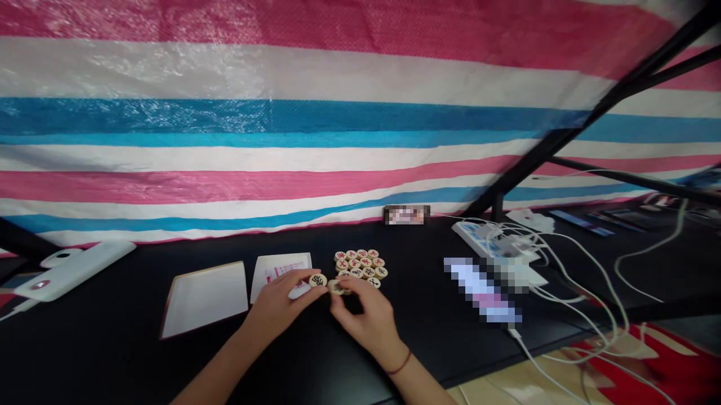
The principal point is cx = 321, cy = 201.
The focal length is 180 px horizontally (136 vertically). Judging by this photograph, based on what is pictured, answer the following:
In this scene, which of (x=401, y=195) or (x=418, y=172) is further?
(x=401, y=195)

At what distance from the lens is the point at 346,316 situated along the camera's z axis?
0.245 m

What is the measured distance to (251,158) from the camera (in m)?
0.285

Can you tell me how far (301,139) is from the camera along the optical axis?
258 mm

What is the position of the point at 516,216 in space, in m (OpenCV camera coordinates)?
(0.706, 0.074, 0.643)

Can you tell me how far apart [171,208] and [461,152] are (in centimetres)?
58.0

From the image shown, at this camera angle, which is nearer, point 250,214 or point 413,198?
point 250,214

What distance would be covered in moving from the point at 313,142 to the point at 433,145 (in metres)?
0.215

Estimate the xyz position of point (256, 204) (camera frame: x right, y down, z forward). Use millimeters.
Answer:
(-124, 7, 338)

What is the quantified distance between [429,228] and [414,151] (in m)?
0.381

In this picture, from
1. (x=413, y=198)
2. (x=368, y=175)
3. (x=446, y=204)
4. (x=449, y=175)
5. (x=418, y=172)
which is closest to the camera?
(x=368, y=175)

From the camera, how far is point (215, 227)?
0.387m

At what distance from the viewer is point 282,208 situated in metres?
0.363

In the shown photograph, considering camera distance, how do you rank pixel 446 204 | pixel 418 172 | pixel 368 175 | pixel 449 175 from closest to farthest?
1. pixel 368 175
2. pixel 418 172
3. pixel 449 175
4. pixel 446 204

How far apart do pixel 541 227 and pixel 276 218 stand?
89.4 cm

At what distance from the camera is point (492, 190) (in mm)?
551

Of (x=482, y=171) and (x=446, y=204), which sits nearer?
(x=482, y=171)

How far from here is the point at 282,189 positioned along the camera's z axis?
33.5cm

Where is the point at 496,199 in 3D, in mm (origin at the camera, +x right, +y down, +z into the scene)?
(537, -7, 545)

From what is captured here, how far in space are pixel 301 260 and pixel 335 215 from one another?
18.6 centimetres

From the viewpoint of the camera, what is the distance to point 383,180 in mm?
371

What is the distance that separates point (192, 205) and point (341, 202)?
0.289 m

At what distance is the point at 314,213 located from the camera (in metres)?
0.416
